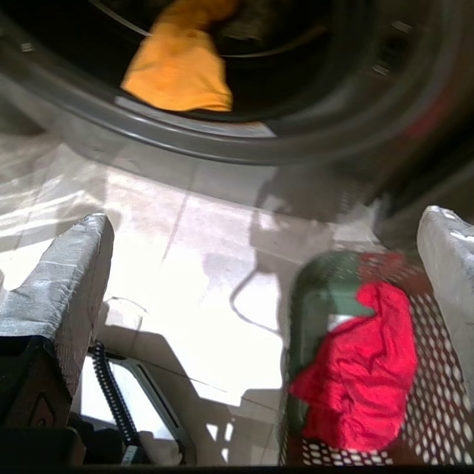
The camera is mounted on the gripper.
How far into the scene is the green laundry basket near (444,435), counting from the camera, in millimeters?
I'd estimate 641 millimeters.

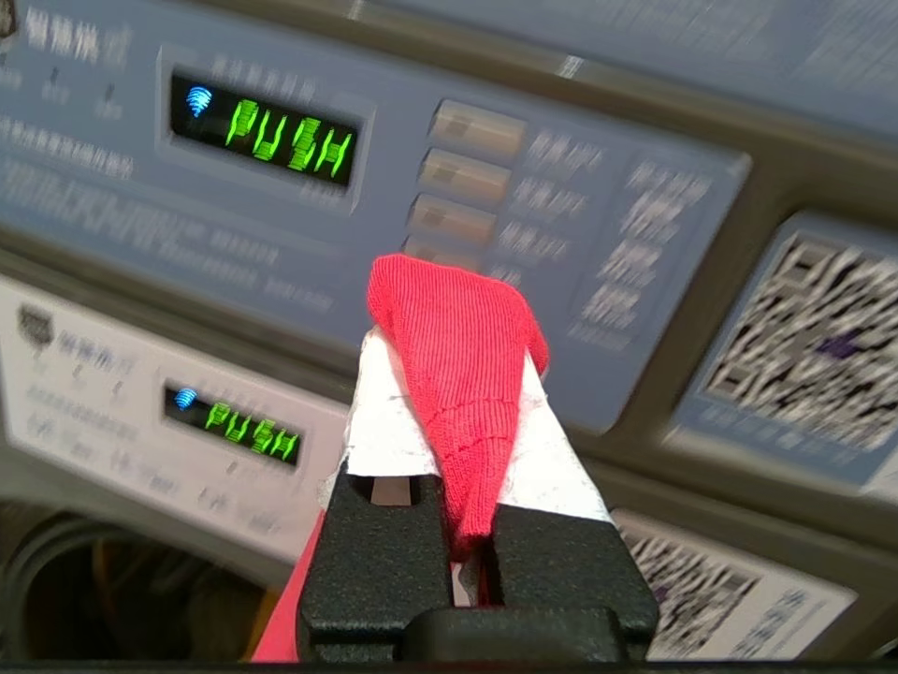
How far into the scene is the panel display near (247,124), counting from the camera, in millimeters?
I'd estimate 211 millimeters.

